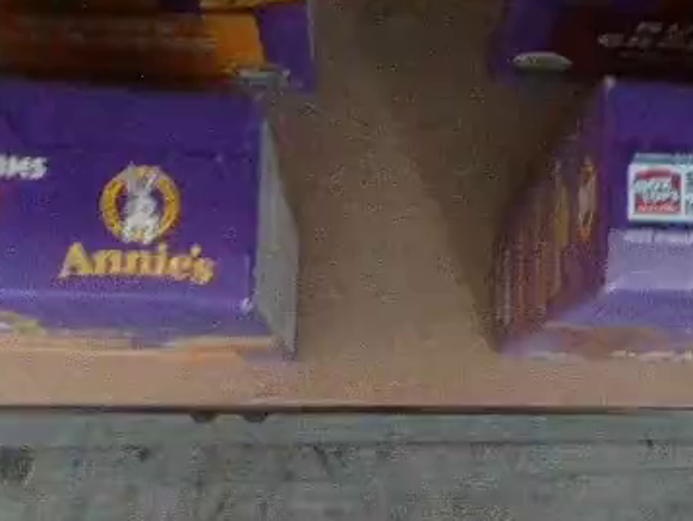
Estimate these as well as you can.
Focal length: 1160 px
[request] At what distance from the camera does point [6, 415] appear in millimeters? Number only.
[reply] 510
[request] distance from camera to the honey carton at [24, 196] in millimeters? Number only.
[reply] 248
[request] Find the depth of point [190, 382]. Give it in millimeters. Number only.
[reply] 445
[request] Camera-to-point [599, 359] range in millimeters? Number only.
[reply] 443
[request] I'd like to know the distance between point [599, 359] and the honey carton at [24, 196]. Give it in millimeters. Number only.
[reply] 260
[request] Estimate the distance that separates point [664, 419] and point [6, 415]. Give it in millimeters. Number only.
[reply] 287
